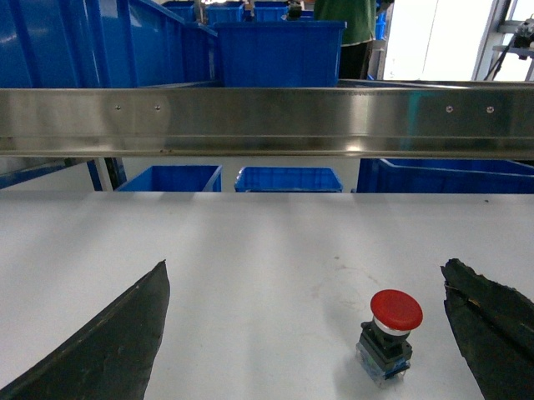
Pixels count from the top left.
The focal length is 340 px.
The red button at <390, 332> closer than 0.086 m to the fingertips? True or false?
false

